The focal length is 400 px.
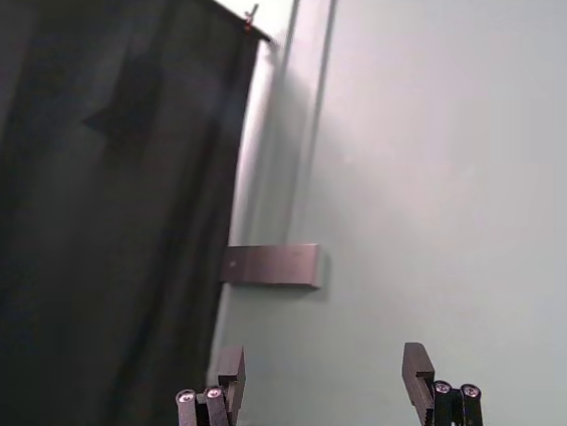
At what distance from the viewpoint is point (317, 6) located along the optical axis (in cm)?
113.0

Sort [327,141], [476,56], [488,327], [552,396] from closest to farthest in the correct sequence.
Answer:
[552,396], [488,327], [476,56], [327,141]

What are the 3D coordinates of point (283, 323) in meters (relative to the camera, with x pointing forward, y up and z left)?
(0.850, -0.236, -0.001)

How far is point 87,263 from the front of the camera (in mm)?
814

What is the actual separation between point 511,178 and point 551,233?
11.8 centimetres

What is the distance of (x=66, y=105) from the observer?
81.5cm

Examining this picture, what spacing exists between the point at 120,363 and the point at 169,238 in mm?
280

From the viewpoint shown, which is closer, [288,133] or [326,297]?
[326,297]

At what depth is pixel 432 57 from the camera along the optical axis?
859 millimetres

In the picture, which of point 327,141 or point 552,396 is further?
point 327,141

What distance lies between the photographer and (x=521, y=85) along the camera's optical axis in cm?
72.9

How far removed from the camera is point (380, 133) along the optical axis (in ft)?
2.860

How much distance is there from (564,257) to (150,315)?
797 millimetres

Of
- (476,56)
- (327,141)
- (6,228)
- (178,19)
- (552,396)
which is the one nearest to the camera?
(552,396)

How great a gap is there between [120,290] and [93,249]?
0.338 feet

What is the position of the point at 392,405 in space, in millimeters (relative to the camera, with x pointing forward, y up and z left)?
(674, -332, -189)

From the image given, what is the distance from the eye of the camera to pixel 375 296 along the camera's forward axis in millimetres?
755

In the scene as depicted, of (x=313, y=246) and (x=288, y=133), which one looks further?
(x=288, y=133)

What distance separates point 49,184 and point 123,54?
0.346 m

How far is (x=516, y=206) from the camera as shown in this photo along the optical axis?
66.7 cm

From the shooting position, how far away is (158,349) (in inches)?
34.15

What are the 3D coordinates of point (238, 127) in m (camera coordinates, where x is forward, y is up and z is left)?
(1.118, 0.242, 0.126)

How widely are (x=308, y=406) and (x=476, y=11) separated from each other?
89.2 centimetres
